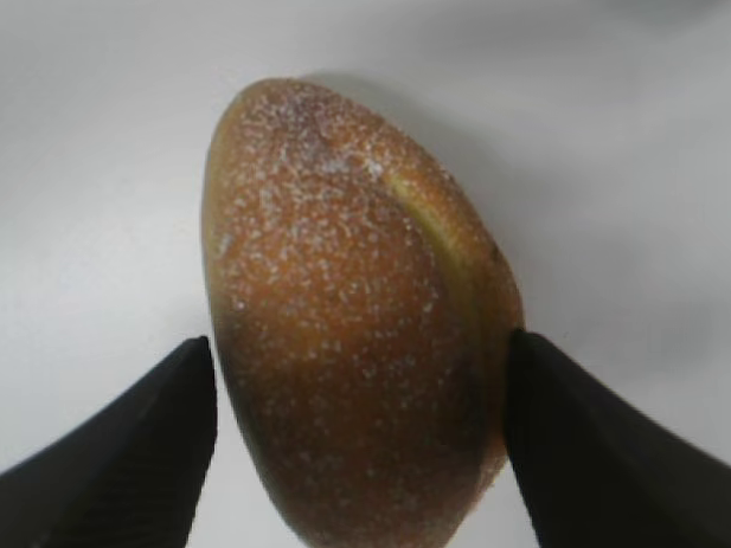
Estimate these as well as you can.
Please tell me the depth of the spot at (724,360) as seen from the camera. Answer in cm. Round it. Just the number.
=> 18
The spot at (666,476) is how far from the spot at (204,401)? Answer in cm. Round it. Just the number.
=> 8
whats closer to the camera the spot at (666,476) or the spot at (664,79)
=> spot at (666,476)
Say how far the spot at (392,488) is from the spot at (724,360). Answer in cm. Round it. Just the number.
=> 12
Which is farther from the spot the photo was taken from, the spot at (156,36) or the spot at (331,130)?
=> spot at (156,36)
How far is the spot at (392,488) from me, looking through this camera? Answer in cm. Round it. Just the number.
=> 11
